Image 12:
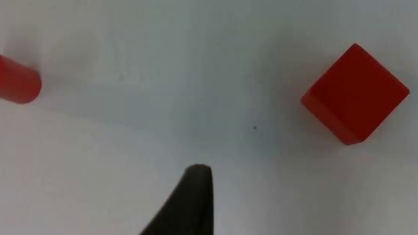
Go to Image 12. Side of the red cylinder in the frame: left.
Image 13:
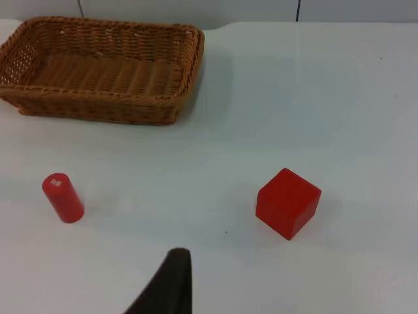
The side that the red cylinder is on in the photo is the left.
